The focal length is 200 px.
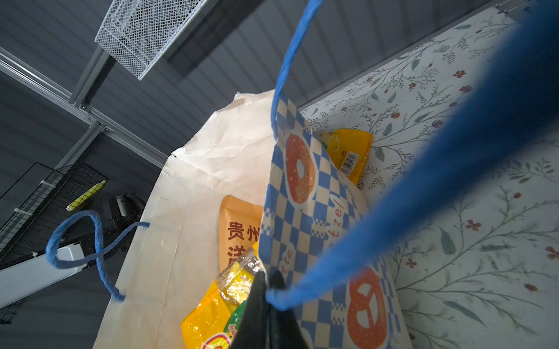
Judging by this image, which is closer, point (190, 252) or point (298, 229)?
point (298, 229)

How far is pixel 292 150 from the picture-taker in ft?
0.46

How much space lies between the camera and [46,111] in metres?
0.67

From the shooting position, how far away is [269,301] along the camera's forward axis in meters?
0.07

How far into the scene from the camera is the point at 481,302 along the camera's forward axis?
0.713ft

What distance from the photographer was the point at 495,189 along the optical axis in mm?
255

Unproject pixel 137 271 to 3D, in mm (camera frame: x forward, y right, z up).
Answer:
(248, -167, -121)

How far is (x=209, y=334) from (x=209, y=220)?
0.510ft

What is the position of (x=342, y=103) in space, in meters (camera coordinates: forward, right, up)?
(0.514, 0.193, 0.163)

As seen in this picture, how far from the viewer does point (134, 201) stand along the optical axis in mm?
504

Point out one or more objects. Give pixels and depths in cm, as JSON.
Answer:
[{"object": "pale-orange pouch", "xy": [239, 230], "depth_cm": 32.0}]

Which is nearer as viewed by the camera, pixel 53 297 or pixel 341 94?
pixel 341 94

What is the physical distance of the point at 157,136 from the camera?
0.85 m

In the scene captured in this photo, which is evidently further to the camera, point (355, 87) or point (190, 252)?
point (355, 87)

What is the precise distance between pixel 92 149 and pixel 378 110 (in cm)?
96.5

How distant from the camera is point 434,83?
38.2 centimetres

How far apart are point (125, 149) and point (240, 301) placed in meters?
0.89

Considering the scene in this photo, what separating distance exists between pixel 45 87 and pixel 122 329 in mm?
876
